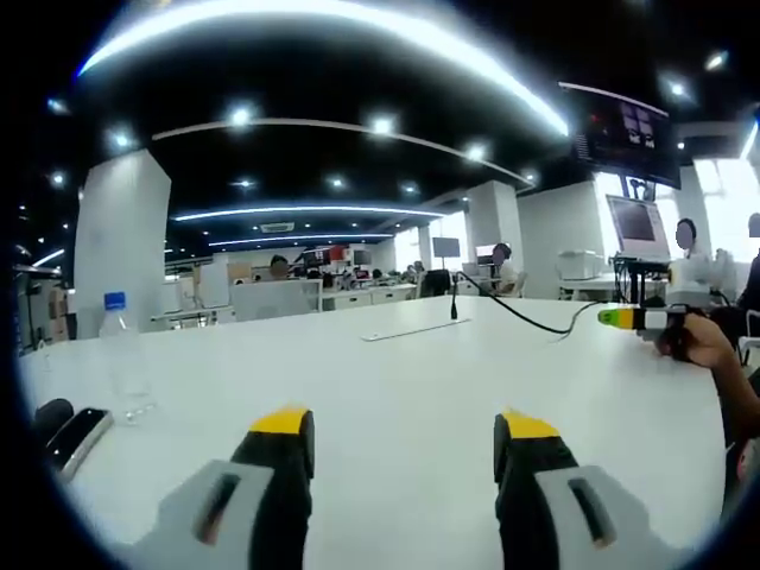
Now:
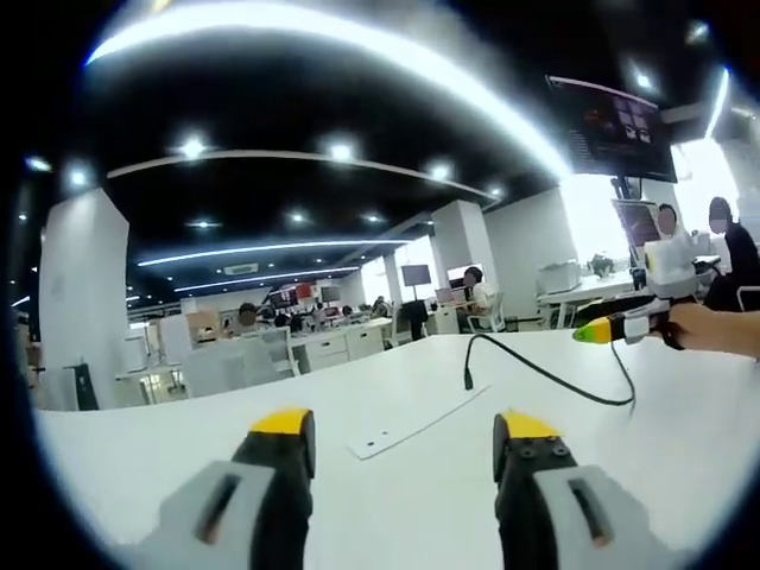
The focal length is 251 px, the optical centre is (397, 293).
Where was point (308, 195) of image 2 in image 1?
[347, 163]
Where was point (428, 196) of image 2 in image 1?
[464, 174]
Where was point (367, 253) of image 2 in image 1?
[402, 222]
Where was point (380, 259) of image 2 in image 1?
[415, 230]
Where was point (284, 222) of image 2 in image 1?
[322, 187]
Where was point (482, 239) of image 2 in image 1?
[513, 221]
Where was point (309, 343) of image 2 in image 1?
[338, 297]
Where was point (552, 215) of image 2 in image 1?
[582, 206]
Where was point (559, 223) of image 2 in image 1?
[590, 216]
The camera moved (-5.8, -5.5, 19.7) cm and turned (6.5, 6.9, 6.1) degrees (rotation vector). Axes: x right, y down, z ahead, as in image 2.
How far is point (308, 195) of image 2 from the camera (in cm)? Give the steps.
Same point in image 1: (347, 163)
Lens distortion: too large to triangulate
Depth by eye ≈ 350.9 cm
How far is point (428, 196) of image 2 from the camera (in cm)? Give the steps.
Same point in image 1: (464, 174)
Lens distortion: too large to triangulate
Depth by eye ≈ 437.7 cm
